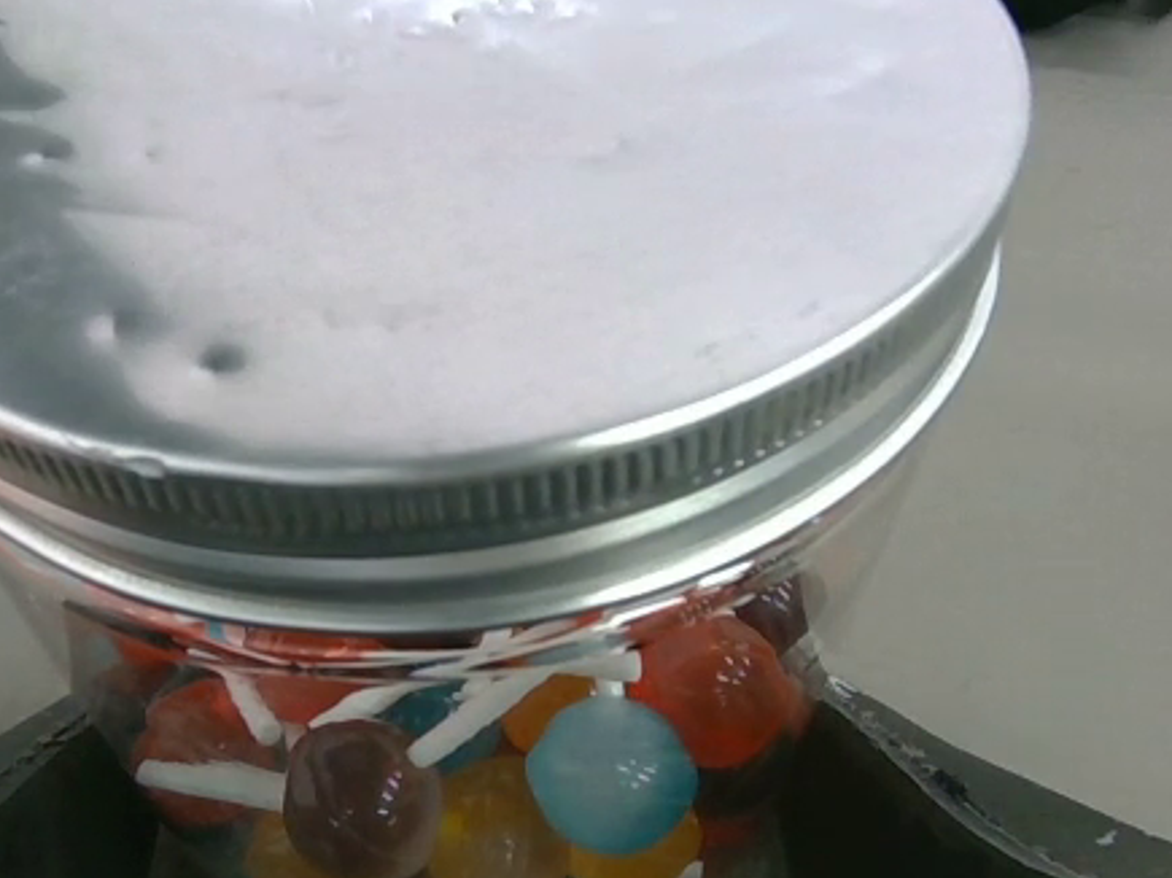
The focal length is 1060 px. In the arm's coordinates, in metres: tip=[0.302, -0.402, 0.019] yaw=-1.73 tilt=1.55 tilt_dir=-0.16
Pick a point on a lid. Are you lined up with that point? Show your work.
Lid: pixel (324, 262)
Where the gripper would land if it went straight down: (467, 689)
Offset right in the image ≈ -0.001 m
Offset up in the image ≈ -0.026 m, after correcting for the viewing angle (in raw pixels, the point is above the landing spot)
Image right, in the arm's axes = (cos(yaw), sin(yaw)) = (cos(-1.73), sin(-1.73)) = (-0.159, -0.987)
Image up, in the arm's axes = (-sin(yaw), cos(yaw)) = (0.987, -0.159)
Move = offset right × image right + offset up × image up = -0.001 × (-0.159, -0.987) + (-0.026) × (0.987, -0.159) = (-0.026, 0.005) m
Target = tip + move = (0.302, -0.402) + (-0.026, 0.005) = (0.276, -0.397) m
Length of the move = √((-0.026)² + 0.005²) = 0.026 m
Lined up (within 0.02 m)? 0.026 ≥ 0.02, so no
